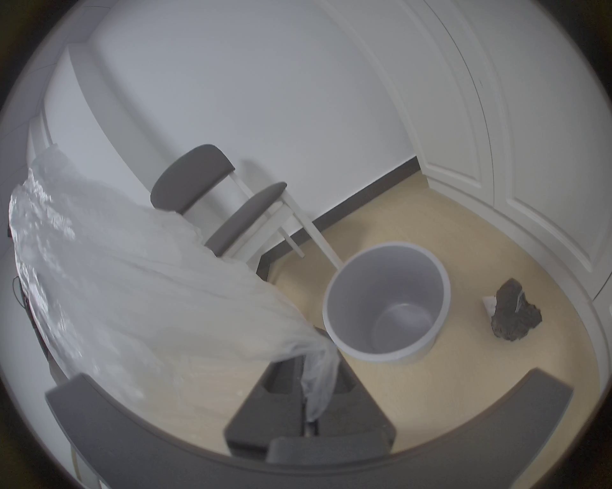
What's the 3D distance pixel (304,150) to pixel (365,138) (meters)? 0.320
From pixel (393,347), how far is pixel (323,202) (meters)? 0.779
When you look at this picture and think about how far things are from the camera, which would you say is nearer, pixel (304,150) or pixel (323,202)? pixel (304,150)
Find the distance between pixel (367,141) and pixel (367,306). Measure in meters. 0.791
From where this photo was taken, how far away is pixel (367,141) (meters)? 0.737
